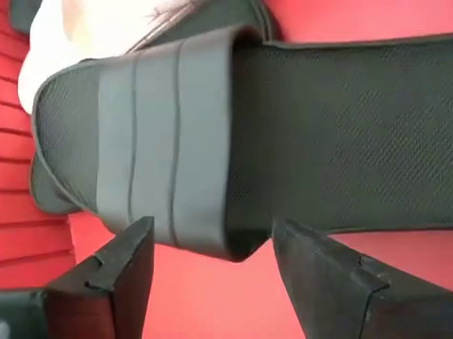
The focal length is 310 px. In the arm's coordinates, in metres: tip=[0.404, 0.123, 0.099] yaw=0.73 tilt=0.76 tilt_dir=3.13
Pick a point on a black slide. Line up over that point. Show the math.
Black slide: at (338, 117)
Where the gripper would land: (269, 221)
Error right in the picture ~ 0.034 m
Error up in the picture ~ 0.050 m
Picture right, in the arm's axes = (cos(yaw), sin(yaw)) = (cos(0.73), sin(0.73)) = (0.745, 0.667)
Picture up, in the arm's axes = (-sin(yaw), cos(yaw)) = (-0.667, 0.745)
Move = error right * picture right + error up * picture up = 0.034 * (0.745, 0.667) + 0.050 * (-0.667, 0.745) = (-0.008, 0.060) m
Goal = tip + move = (0.404, 0.123) + (-0.008, 0.060) = (0.396, 0.183) m
Length of the move = sqrt((-0.008)**2 + 0.060**2) = 0.061 m
Lined up already (within 0.02 m)? 0.061 >= 0.02, so no
